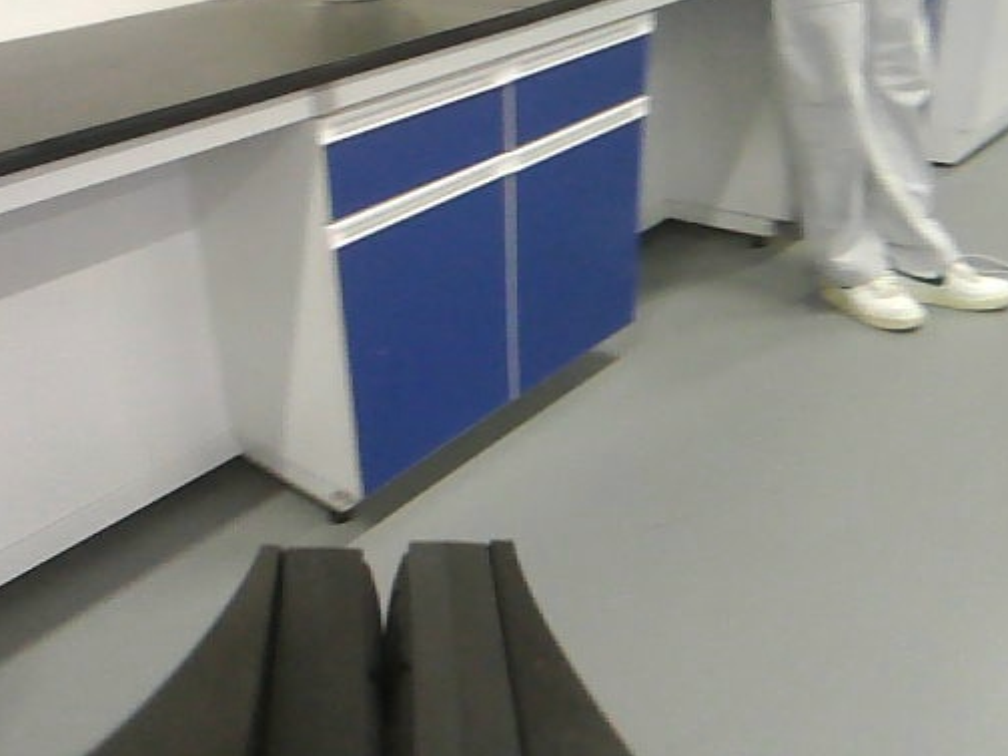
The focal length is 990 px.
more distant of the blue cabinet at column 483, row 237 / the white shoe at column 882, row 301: The white shoe.
